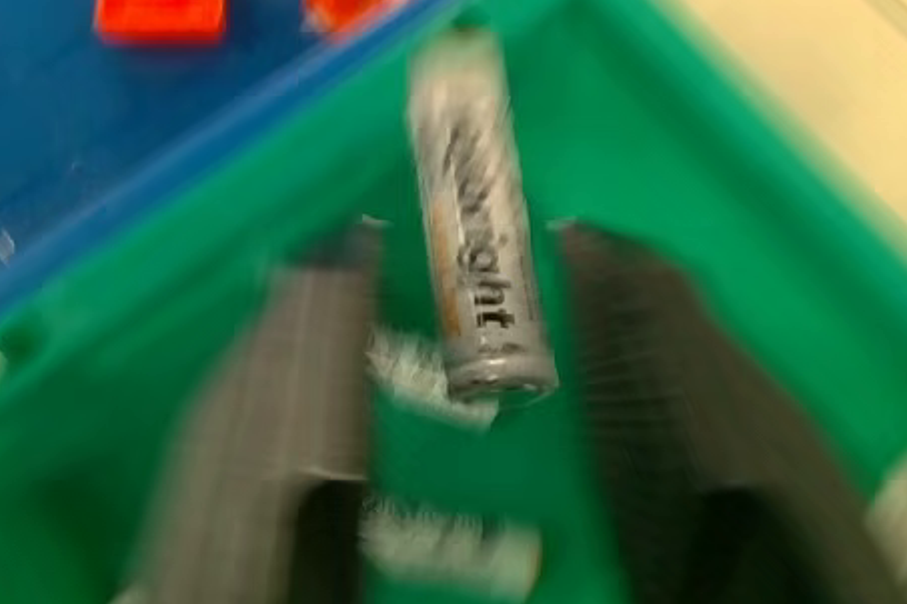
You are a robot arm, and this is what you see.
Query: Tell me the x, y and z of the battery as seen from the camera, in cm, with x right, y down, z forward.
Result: 1.9, 2.1, 10.2
